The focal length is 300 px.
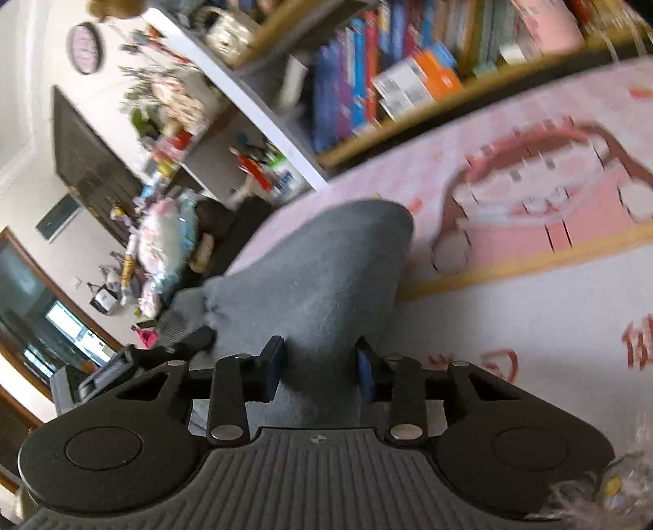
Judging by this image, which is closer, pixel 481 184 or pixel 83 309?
pixel 481 184

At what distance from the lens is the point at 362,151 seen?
23.80 inches

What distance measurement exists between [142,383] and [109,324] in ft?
9.106

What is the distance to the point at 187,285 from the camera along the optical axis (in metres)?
0.696

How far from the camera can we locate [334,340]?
4.58 inches

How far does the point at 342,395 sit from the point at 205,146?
1.009m

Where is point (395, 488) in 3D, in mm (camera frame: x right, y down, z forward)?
(14, 38, 41)

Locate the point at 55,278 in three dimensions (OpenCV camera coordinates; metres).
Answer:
(-2.233, 0.060, 1.906)

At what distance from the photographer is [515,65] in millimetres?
305

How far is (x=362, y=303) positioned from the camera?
12.5 centimetres

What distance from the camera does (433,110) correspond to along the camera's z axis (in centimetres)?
42.7

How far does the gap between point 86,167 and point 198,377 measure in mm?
2399

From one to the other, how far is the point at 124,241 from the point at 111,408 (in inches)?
109.37

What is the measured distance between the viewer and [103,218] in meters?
2.152

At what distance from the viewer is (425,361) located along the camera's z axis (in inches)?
6.77

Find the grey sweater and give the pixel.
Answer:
[326, 277]

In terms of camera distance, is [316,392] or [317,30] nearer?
[316,392]

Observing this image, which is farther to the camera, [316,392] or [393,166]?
[393,166]
